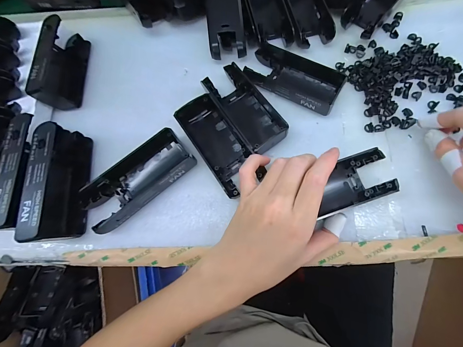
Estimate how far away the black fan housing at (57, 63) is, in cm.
27.4
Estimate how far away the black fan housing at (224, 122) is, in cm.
25.4
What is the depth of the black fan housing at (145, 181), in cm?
23.0
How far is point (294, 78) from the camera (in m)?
0.252
